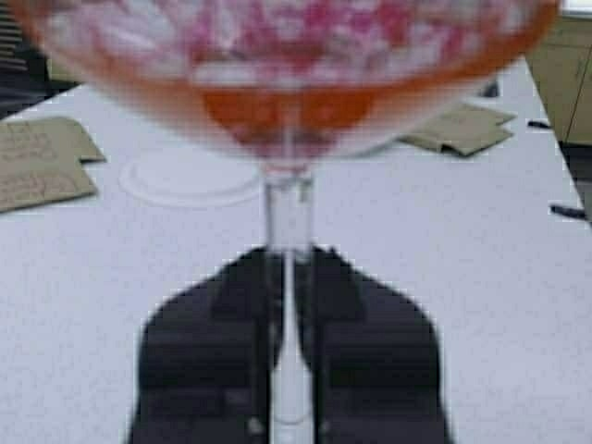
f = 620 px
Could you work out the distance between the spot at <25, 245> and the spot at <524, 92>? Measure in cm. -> Best guess: 102.1 centimetres.
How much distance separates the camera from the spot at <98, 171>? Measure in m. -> 0.821 metres, roughly.
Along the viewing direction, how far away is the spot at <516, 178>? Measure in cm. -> I'd say 84.9 centimetres.
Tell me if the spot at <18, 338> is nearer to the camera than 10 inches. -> No
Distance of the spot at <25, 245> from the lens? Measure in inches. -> The camera is 25.3 inches from the spot at <25, 245>.
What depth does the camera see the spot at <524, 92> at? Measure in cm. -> Depth: 126.1 centimetres.
